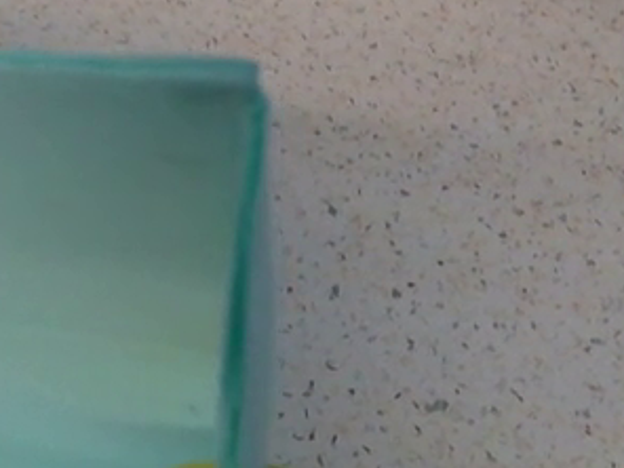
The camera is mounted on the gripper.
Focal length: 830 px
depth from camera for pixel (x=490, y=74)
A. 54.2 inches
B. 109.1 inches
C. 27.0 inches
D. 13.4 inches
D.
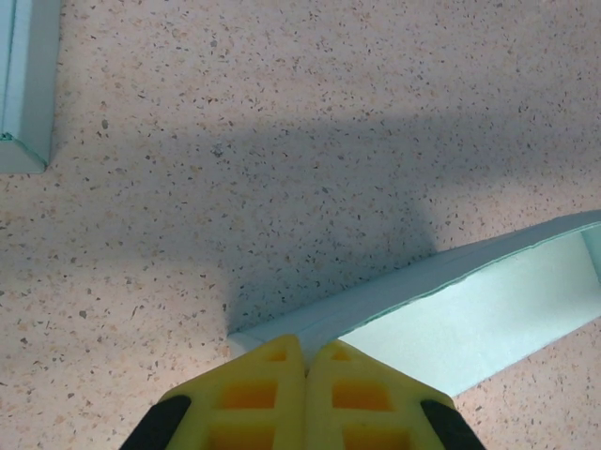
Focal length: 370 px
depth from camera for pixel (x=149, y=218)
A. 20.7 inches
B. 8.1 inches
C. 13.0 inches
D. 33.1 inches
B.
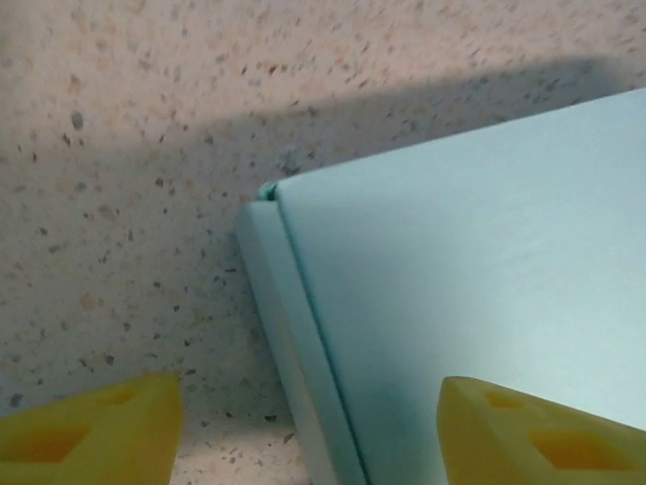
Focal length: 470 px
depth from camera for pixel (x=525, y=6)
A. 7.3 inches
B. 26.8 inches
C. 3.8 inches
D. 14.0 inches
A.
